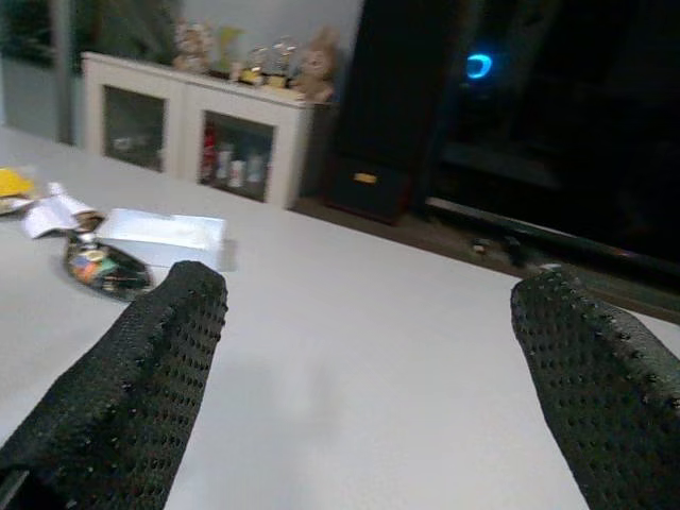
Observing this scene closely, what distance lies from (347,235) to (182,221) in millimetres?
299

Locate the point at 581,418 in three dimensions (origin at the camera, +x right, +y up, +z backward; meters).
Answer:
(0.043, -0.030, -0.076)

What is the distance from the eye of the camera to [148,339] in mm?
66

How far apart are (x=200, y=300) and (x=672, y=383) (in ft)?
0.260

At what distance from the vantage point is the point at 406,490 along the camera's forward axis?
0.302m

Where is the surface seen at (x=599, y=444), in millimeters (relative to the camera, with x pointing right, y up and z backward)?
(43, -33, -71)

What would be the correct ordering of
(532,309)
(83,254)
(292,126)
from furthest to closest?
(292,126)
(83,254)
(532,309)

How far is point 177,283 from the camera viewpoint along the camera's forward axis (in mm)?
84

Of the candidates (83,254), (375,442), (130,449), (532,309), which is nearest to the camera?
(130,449)

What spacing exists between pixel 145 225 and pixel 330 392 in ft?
1.147

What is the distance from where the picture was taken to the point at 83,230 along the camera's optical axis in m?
0.565

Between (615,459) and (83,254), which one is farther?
(83,254)

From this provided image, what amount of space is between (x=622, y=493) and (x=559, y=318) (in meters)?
0.030

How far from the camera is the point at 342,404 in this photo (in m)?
0.372

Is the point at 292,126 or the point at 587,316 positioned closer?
the point at 587,316

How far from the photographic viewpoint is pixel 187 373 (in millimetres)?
78

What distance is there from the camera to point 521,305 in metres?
0.098

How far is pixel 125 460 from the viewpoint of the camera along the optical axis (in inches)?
2.33

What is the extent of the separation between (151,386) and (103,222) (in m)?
0.604

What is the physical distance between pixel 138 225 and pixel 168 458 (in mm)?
548

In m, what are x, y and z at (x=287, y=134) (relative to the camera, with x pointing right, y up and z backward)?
(-0.153, 0.335, -1.245)

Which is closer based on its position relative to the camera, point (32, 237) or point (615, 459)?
point (615, 459)

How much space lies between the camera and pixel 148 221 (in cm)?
58.4
